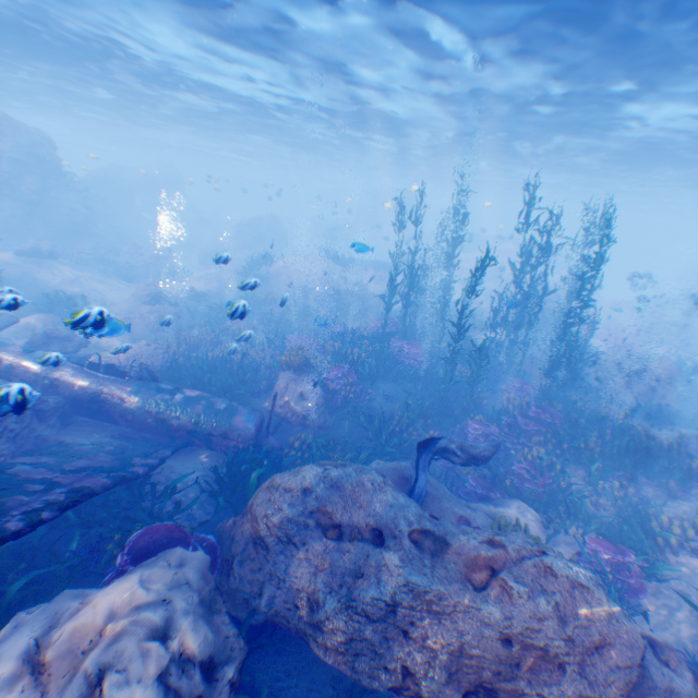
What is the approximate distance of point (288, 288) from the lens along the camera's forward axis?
23.2 m

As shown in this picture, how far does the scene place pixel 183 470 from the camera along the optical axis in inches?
337

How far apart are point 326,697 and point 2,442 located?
7.93 meters

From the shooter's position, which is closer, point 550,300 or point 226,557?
point 226,557

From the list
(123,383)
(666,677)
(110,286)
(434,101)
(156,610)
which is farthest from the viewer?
(110,286)

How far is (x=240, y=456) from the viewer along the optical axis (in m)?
8.63

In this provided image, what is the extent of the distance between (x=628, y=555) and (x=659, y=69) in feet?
54.2

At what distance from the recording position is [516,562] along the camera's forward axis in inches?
195

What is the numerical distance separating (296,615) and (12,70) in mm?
34845

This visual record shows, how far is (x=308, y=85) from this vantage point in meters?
18.7

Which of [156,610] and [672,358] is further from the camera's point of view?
[672,358]

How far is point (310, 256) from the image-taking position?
2509 cm

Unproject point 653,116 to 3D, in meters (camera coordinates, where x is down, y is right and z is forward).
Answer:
(-11.36, 14.88, 17.03)

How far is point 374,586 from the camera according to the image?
4.94 m

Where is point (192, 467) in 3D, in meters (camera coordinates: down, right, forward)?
(2.95, -3.91, 8.71)

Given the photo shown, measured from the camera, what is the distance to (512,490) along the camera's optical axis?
9.95m

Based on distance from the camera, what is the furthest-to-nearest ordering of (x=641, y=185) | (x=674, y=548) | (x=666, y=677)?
(x=641, y=185) → (x=674, y=548) → (x=666, y=677)

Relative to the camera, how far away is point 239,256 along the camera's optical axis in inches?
1250

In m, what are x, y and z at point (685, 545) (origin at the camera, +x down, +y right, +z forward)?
(4.24, 7.25, 7.52)

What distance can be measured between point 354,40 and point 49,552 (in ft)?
58.8

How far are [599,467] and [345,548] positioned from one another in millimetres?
8392

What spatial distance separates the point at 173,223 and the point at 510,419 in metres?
43.2

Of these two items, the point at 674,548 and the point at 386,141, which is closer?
the point at 674,548
